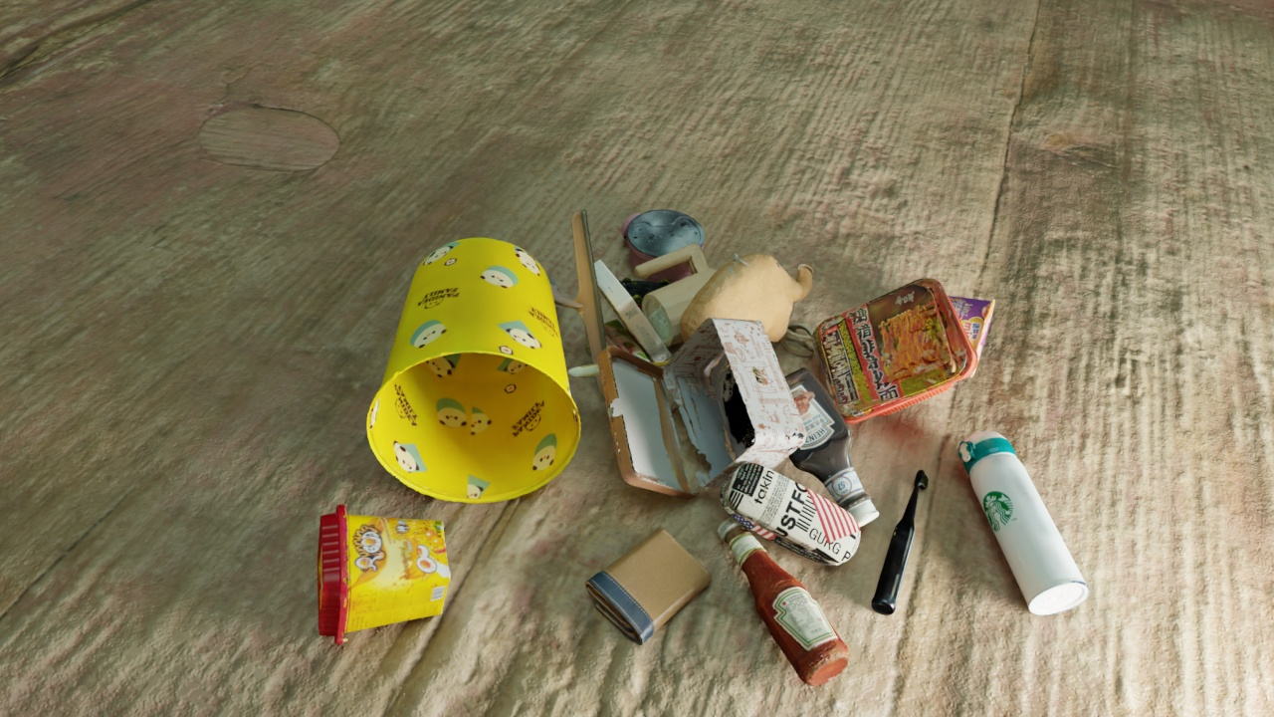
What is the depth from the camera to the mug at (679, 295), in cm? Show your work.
Opposite edges: (646, 261), (680, 341)
Real span across the line of sight ≈ 12.1 cm
Span in the image = √((680 − 646)² + (341 − 261)²) = 87 px
Focal length ≈ 910 px
Distance = focal length × real span / span in the image = 910 × 12.1 / 87 = 126.6 cm
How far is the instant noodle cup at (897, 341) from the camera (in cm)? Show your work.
Opposite edges: (825, 380), (961, 320)
Real span across the line of sight ≈ 19.4 cm
Span in the image = √((961 − 825)² + (380 − 320)²) = 149 px
Distance = focal length × real span / span in the image = 910 × 19.4 / 149 = 118.5 cm
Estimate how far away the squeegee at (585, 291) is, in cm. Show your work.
Opposite edges: (573, 214), (597, 363)
Real span across the line of sight ≈ 20.4 cm
Span in the image = √((597 − 573)² + (363 − 214)²) = 151 px
Distance = focal length × real span / span in the image = 910 × 20.4 / 151 = 122.9 cm
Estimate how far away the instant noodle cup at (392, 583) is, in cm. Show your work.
Opposite edges: (341, 505), (341, 644)
Real span across the line of sight ≈ 14.3 cm
Span in the image = 644 − 505 = 139 px
Distance = focal length × real span / span in the image = 910 × 14.3 / 139 = 93.6 cm
